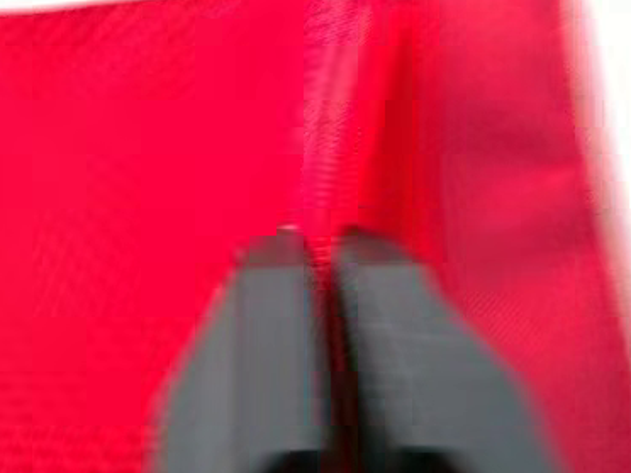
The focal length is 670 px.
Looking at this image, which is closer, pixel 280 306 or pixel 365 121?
pixel 280 306

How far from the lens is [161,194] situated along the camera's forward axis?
0.12 metres

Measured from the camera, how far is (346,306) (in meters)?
0.07

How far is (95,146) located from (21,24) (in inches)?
1.62

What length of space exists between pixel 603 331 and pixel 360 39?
0.201ft

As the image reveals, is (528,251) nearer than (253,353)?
No

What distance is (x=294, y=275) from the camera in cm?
7.5

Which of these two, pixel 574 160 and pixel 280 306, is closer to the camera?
pixel 280 306

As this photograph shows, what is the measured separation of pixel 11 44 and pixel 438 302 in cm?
11.4

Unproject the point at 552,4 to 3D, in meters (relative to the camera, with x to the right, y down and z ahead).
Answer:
(0.046, -0.046, 0.132)

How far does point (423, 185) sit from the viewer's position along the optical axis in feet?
0.37

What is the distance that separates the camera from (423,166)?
0.376 feet

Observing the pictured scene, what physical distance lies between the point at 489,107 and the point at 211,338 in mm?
74

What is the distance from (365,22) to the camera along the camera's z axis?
0.12m

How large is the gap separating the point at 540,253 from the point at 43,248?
8.6cm

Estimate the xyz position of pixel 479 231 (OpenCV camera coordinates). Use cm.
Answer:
(2.6, -0.1, 11.2)

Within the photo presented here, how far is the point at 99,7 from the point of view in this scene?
0.453 ft

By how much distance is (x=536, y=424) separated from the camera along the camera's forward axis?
62 millimetres

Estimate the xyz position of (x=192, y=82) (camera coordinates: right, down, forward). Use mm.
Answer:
(-23, -29, 125)

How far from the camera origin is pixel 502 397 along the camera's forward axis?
0.06 meters

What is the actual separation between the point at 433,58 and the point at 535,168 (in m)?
0.03
